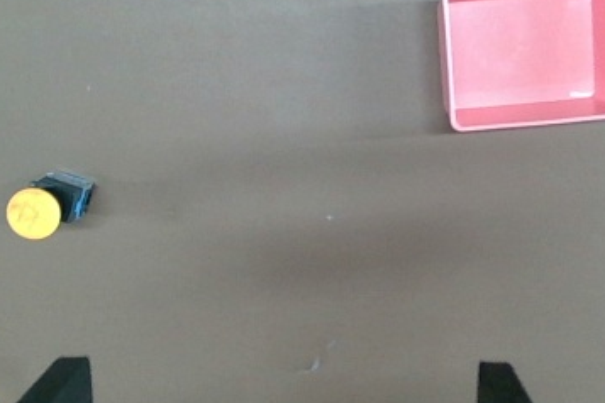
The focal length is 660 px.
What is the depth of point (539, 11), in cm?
54.1
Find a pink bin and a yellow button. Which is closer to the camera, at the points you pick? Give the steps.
Pink bin: pixel (539, 51), depth: about 54.6 cm
Yellow button: pixel (34, 214), depth: about 47.9 cm
Comparison: 47.9 < 54.6
Closer: yellow button
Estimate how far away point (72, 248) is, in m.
0.564
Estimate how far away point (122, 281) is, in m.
0.569
